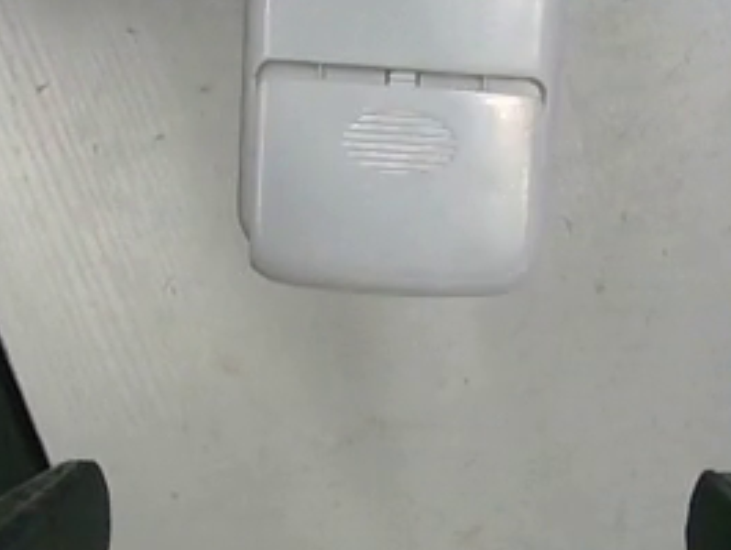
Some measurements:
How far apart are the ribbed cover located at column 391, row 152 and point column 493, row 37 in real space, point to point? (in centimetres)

The distance is about 2.5 cm.

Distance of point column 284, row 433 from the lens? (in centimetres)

36.7 cm.

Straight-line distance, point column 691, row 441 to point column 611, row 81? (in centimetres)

Around 12.7 cm.

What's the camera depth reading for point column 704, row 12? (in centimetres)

Its depth is about 36.1 cm.

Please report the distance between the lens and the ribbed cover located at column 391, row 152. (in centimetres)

About 18.3 cm from the camera.

